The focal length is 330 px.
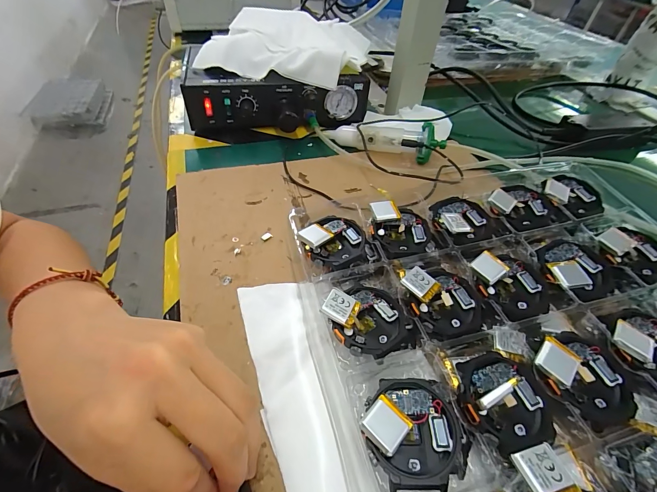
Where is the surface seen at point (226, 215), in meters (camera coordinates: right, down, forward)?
(-0.102, -0.030, 0.325)

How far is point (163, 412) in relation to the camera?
0.134 metres

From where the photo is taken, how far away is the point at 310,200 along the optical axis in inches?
13.85

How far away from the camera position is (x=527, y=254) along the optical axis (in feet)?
0.898

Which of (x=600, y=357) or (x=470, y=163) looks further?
(x=470, y=163)

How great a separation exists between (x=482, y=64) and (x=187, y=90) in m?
0.522

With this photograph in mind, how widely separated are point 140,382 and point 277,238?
19.2 cm

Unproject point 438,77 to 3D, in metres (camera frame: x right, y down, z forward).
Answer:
(0.200, -0.308, 0.597)

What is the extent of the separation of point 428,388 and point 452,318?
61 millimetres

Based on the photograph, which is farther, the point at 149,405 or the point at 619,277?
the point at 619,277

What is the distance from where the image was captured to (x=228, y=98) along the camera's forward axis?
15.99 inches

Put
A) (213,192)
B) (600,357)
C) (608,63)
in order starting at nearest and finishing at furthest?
(600,357)
(213,192)
(608,63)

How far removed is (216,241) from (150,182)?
157.7 centimetres

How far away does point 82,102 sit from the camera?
191.6 cm

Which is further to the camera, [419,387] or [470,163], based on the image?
[470,163]

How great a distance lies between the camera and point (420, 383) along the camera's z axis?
188mm

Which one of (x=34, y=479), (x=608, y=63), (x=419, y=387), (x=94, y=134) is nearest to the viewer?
(x=419, y=387)

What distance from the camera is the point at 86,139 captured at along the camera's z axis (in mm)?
1830

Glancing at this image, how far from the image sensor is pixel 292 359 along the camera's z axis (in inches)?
8.92

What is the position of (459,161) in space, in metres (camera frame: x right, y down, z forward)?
(0.163, -0.105, 0.406)

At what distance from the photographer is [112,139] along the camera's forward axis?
188.7 centimetres

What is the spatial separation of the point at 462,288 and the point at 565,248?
0.100 metres

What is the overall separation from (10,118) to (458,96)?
2.068 metres
